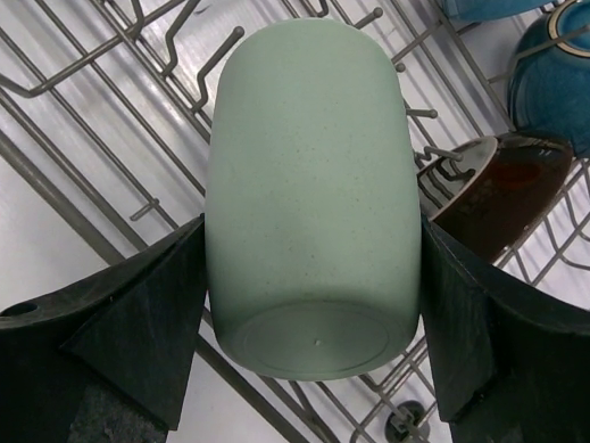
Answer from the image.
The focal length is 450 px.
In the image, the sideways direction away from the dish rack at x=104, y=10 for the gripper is right.
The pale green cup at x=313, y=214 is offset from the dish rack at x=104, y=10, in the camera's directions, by 12.4cm to the right, 10.2cm down and 14.1cm back.
